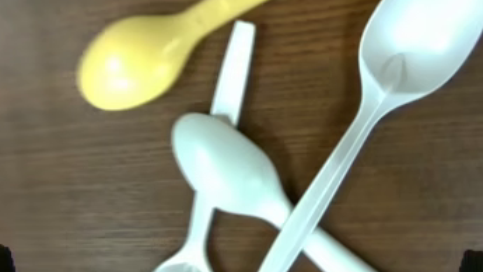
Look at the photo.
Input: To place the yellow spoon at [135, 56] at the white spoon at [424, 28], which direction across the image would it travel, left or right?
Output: Right.
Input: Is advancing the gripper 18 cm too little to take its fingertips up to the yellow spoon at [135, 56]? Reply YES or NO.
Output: NO.
